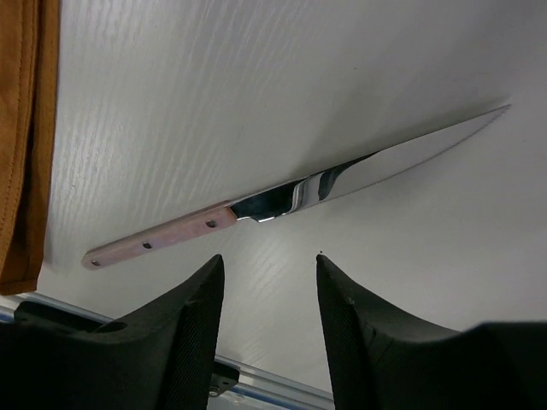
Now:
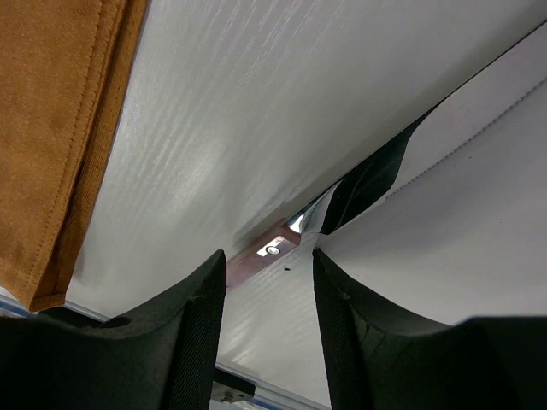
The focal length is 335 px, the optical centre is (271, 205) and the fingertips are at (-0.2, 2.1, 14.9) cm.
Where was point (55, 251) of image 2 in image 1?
[21, 231]
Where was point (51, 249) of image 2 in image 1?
[13, 228]
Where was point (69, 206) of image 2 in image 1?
[26, 174]
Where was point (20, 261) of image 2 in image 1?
out of view
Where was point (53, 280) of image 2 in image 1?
[23, 266]
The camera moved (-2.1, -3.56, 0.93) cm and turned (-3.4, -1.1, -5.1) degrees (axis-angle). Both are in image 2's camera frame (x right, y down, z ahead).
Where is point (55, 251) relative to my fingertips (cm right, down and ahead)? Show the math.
In image 1: (21, 231)
Lens distortion: small
Without the rotation = (21, 231) rotated by (3.4, 1.1, 5.1) degrees = (31, 189)
Shift in y = 189 - 251 = -62 px
Pixels from centre = 189 - 205 = -16 px
Depth = (focal length * move down - pixels from centre * move ahead) / shift = (335 * (-3.56) - (-16) * 0.93) / (-62) = (-1192.6 - (-14.88)) / (-62) = -1177.72 / (-62) = 19.0 cm
Right of the camera = (x - centre x) * depth / focal length = (55 - 271) * 19.0 / 335 = -12.3 cm
Down from the camera = (y - centre y) * depth / focal length = (251 - 205) * 19.0 / 335 = 2.6 cm
From the fingertips = (right, down, depth) - fingertips = (-12.3, 2.6, 19.0) - (-0.2, 2.1, 14.9) = (-12.1, 0.5, 4.1) cm
Between the fingers? no
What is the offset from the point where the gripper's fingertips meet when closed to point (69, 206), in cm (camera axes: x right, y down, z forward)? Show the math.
In image 1: (26, 174)
Lens distortion: small
Without the rotation = (26, 174) rotated by (3.4, 1.1, 5.1) degrees = (38, 133)
Shift in y = 133 - 206 = -73 px
Pixels from centre = 133 - 205 = -72 px
Depth = (focal length * move down - pixels from centre * move ahead) / shift = (335 * (-3.56) - (-72) * 0.93) / (-73) = (-1192.6 - (-66.96)) / (-73) = -1125.64 / (-73) = 15.4 cm
Right of the camera = (x - centre x) * depth / focal length = (69 - 271) * 15.4 / 335 = -9.3 cm
Down from the camera = (y - centre y) * depth / focal length = (206 - 205) * 15.4 / 335 = 0.0 cm
From the fingertips = (right, down, depth) - fingertips = (-9.3, 0.0, 15.4) - (-0.2, 2.1, 14.9) = (-9.1, -2.1, 0.5) cm
Between the fingers? no
